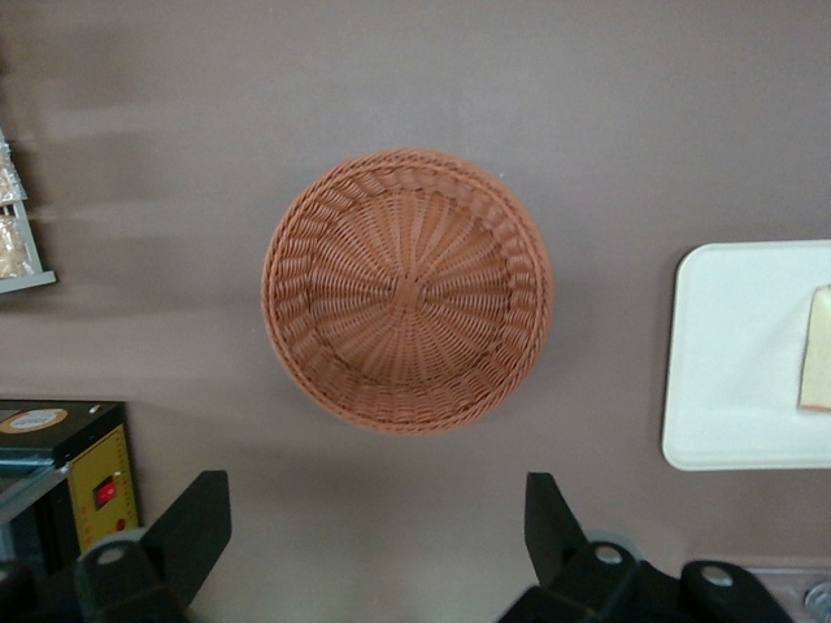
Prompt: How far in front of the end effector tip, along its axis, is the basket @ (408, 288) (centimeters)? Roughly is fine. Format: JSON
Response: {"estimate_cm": 39}

